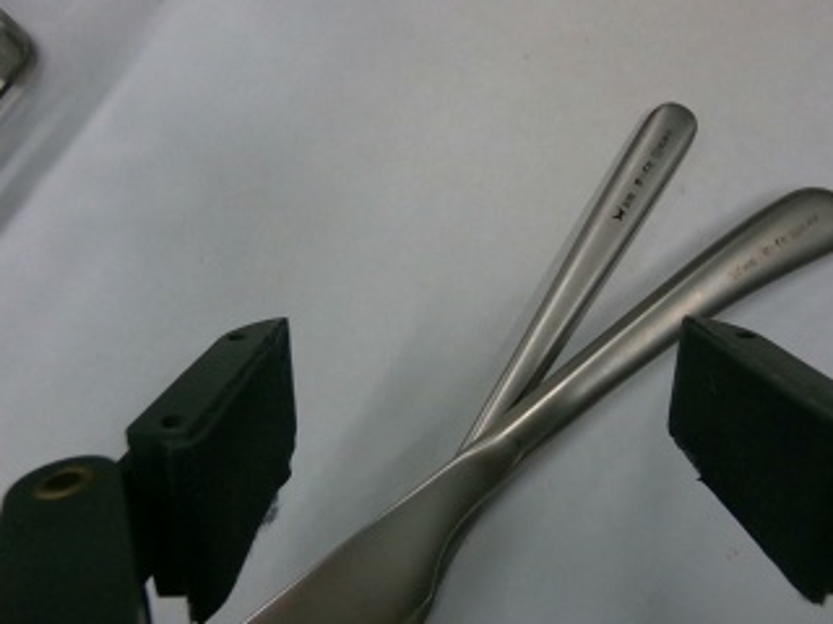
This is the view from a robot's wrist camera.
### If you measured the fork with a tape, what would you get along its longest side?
4.2 in.

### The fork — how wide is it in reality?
0.4 in.

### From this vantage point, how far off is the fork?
5.8 in.

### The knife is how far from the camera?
5.5 in.

